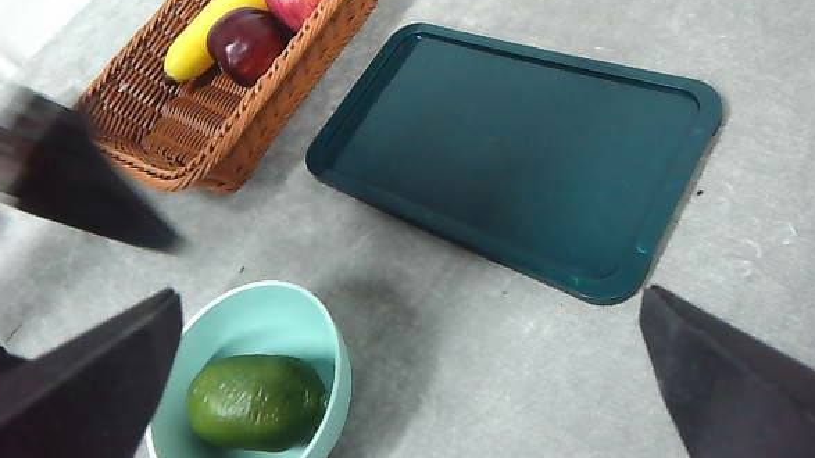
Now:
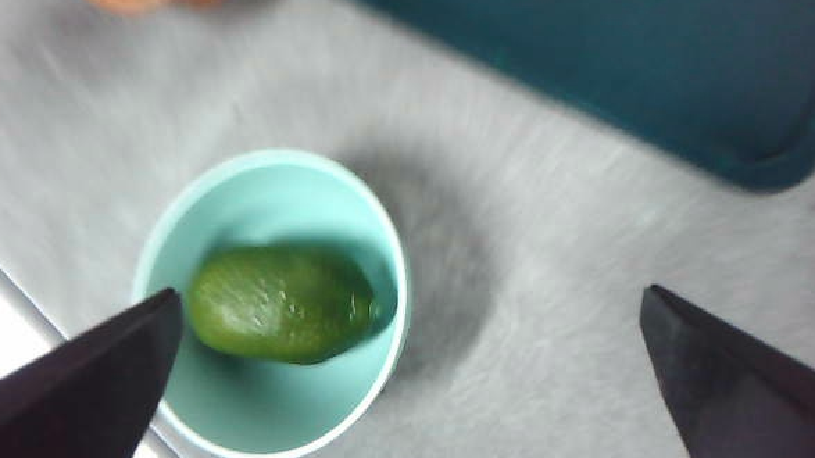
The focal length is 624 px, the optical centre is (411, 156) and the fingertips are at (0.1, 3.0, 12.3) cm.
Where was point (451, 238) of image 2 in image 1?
[390, 353]
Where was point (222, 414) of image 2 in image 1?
out of view
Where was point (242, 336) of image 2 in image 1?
[222, 418]
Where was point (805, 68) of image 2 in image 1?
[632, 213]
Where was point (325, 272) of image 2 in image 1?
[288, 368]
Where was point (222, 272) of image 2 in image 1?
[214, 371]
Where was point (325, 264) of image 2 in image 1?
[289, 363]
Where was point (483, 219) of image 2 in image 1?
[414, 336]
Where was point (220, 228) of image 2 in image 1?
[218, 347]
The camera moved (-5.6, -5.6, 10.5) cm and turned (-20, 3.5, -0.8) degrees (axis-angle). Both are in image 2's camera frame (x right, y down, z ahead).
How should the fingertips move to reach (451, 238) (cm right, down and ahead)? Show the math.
Same point in image 1: (390, 353)
Lens distortion: small
Corrected for the turn = (390, 353) rotated by (20, -3.5, 0.8) degrees = (352, 129)
Shift in y = 129 - 238 = -109 px
Pixels from centre = 129 - 156 = -27 px
Depth = (focal length * move down - pixels from centre * move ahead) / shift = (624 * (-5.6) - (-27) * 10.5) / (-109) = (-3494.4 - (-283.5)) / (-109) = -3210.9 / (-109) = 29.5 cm
Right of the camera = (x - centre x) * depth / focal length = (451 - 411) * 29.5 / 624 = 1.9 cm
Down from the camera = (y - centre y) * depth / focal length = (238 - 156) * 29.5 / 624 = 3.9 cm
From the fingertips = (right, down, depth) - fingertips = (1.9, 3.9, 29.5) - (0.1, 3.0, 12.3) = (1.8, 0.9, 17.2) cm
Between the fingers? no
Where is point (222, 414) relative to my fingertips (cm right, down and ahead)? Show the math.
Same point in image 1: out of view, so can't triangulate
Depth: about 25.2 cm
Right of the camera: about -7.5 cm
Down from the camera: about 10.3 cm
From the fingertips = (right, down, depth) - fingertips = (-7.5, 10.3, 25.2) - (0.1, 3.0, 12.3) = (-7.6, 7.3, 12.9) cm
Between the fingers? no
